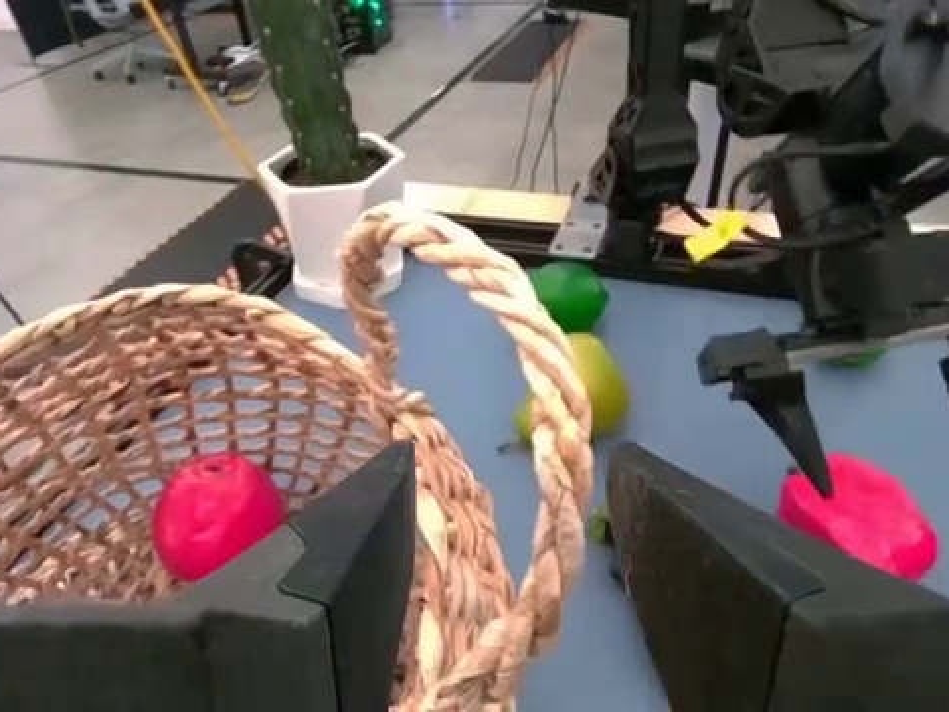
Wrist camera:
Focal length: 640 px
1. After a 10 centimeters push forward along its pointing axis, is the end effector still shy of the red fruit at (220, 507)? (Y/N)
Y
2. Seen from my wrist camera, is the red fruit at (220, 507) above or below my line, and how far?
15.6 centimeters down
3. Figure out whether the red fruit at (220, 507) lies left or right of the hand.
left
